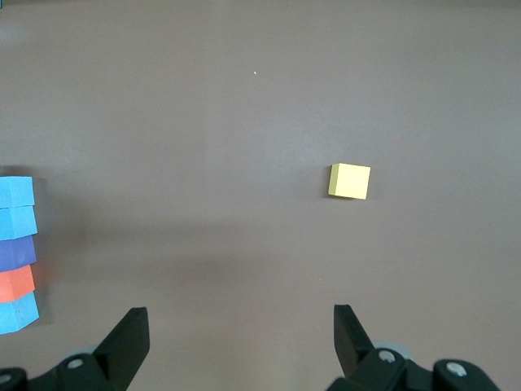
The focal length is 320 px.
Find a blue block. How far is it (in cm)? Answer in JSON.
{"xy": [17, 220], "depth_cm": 59.8}
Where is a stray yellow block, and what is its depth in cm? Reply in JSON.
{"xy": [350, 179], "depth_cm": 59.6}
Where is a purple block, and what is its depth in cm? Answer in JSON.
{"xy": [17, 252], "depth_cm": 60.6}
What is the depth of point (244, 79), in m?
0.638
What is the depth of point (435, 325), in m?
0.682
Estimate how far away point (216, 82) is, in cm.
63.7
